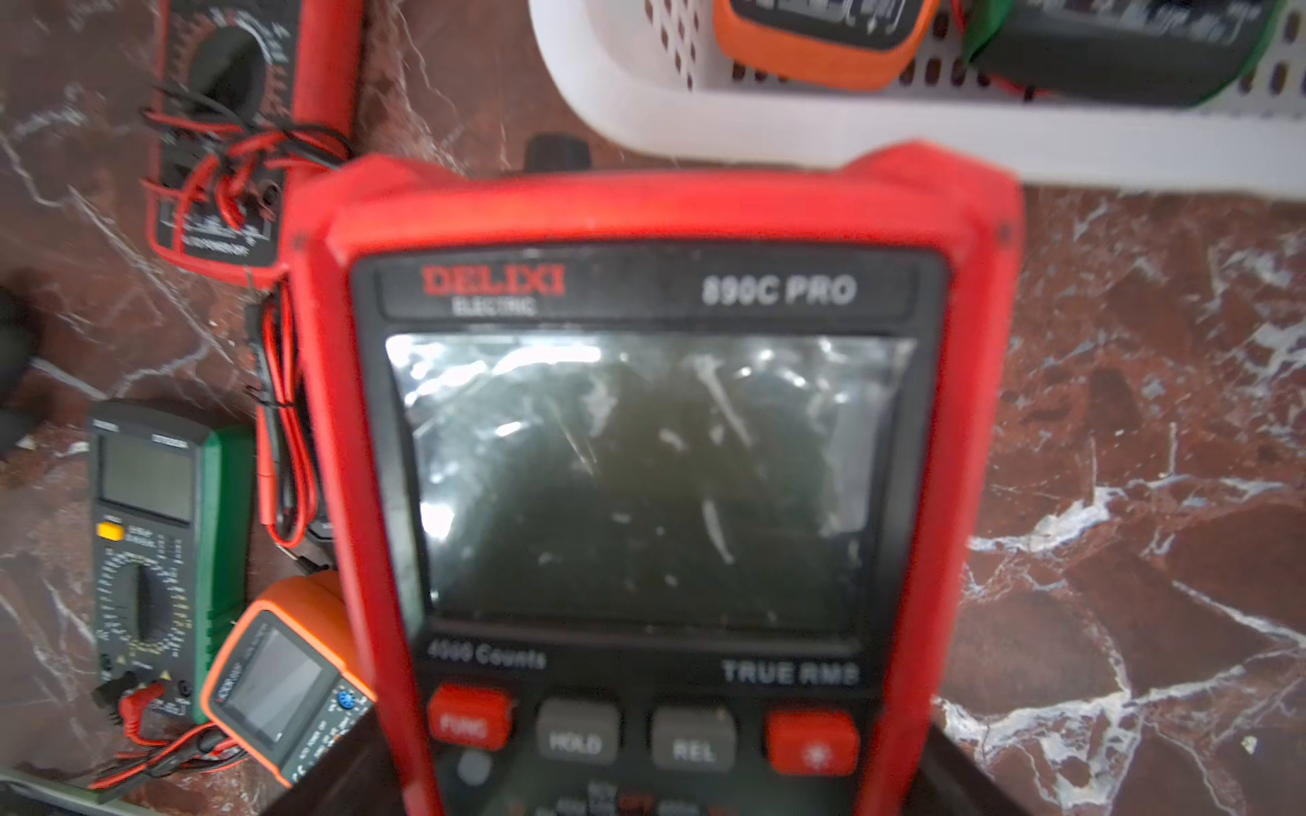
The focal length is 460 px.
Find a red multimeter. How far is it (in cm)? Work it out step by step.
Position in the image: (655, 386)
Edges: (328, 493), (981, 478)
Size in pixels = √((981 - 328)² + (493 - 478)²) = 653 px
True size ≈ 7.6 cm
Depth = focal length · true size / size in pixels = 460 · 7.6 / 653 = 5.4 cm
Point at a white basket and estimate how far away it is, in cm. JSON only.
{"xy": [805, 120], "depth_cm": 10.5}
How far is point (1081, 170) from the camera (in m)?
0.097
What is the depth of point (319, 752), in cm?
22.6
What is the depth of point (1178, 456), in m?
0.188
